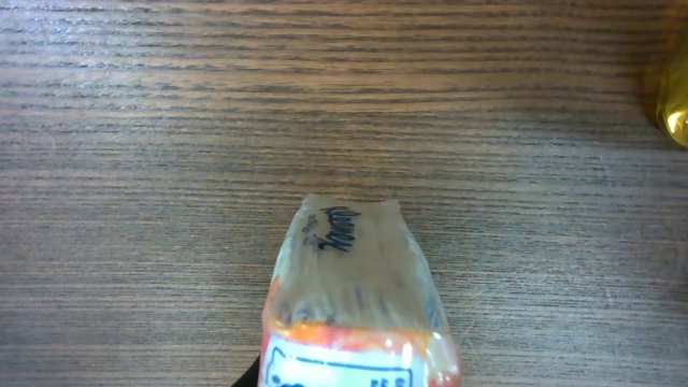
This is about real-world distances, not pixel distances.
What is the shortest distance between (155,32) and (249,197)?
0.170 ft

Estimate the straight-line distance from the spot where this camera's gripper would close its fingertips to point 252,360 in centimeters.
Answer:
5.4

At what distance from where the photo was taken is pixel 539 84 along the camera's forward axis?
0.328 feet

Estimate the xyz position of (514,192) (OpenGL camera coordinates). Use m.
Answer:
(0.055, 0.000, -0.110)

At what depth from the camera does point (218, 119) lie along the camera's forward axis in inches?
3.97

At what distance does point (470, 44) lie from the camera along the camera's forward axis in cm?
9.6

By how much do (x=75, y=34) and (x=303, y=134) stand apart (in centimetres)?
6.6

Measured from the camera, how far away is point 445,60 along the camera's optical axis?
9.8 cm

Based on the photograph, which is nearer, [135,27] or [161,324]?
[135,27]

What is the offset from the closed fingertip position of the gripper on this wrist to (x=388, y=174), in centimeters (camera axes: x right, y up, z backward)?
(1.5, 4.0, -1.3)

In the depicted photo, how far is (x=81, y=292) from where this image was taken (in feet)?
0.39

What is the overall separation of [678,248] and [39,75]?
0.677 feet

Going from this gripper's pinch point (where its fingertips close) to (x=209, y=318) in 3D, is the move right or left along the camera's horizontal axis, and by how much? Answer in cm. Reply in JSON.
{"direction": "left", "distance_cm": 4.6}

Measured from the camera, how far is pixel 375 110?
0.10 metres

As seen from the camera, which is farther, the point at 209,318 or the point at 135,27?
the point at 209,318

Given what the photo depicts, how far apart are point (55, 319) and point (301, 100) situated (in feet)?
0.38

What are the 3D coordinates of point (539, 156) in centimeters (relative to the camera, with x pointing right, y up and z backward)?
(6.1, 1.1, -10.6)

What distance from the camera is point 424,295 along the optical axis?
0.07 metres

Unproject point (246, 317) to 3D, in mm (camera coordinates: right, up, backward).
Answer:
(-33, -44, -122)

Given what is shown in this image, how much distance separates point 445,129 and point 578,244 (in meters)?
0.06

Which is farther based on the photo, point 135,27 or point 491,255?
point 491,255

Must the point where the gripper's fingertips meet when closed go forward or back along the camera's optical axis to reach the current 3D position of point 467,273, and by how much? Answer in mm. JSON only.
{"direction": "forward", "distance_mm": 24}

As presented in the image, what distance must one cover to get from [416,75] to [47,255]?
13.0 cm

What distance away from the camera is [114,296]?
0.12m

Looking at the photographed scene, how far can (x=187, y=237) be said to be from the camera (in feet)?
0.37
